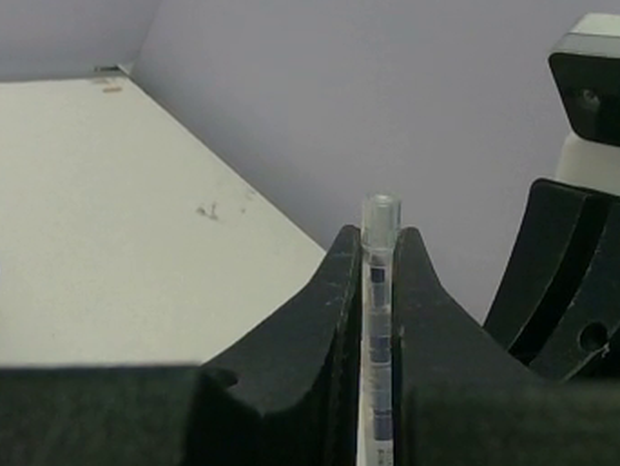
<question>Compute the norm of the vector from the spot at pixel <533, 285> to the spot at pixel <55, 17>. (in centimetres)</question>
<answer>78.5</answer>
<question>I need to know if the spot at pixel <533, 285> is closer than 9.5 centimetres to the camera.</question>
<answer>No.</answer>
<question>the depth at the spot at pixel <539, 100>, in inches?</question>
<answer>27.9</answer>
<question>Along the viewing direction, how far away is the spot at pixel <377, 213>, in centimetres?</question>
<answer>14.1</answer>
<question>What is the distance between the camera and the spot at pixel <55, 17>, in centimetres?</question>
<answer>85.6</answer>
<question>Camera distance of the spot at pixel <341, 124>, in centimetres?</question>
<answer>84.6</answer>
